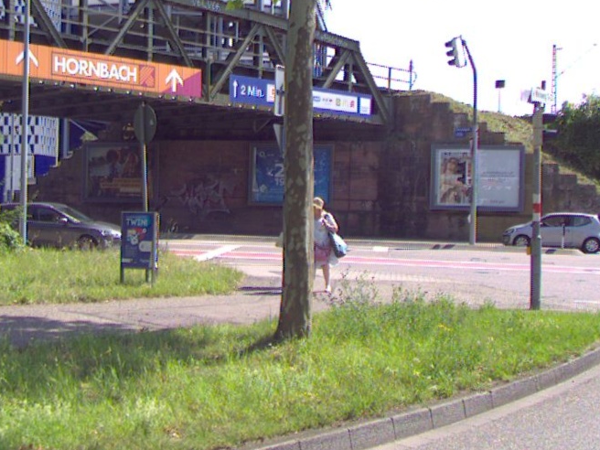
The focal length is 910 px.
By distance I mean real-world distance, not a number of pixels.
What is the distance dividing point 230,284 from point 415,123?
29.0 metres

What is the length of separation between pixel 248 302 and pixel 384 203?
2965 centimetres

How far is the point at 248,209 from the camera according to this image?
141 feet

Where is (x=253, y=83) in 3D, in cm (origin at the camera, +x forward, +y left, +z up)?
(3556, 186, 529)

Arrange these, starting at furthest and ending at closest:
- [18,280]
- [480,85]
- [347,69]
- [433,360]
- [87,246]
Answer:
[347,69] > [480,85] > [87,246] > [18,280] > [433,360]

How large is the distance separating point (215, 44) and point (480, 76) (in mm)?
9672

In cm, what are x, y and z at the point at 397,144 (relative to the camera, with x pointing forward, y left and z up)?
(4253, -423, 351)

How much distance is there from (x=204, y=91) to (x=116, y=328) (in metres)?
25.7

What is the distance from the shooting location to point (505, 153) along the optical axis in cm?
4189

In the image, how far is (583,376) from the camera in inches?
362

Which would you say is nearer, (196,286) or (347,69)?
(196,286)

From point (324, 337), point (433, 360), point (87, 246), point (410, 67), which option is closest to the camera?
point (433, 360)

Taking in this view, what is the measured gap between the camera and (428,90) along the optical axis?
42689 mm

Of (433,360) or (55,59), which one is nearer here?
(433,360)

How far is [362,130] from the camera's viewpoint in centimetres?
4364

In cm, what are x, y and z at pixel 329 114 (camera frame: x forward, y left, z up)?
(3956, -115, 451)

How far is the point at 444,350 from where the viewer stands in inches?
314

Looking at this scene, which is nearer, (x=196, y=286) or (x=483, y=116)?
(x=196, y=286)

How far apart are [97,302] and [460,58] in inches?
716

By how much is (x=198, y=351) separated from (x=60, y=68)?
2207cm

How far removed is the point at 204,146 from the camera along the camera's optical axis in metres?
43.4

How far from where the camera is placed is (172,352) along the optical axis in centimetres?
807

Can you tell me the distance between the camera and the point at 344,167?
42.8 metres
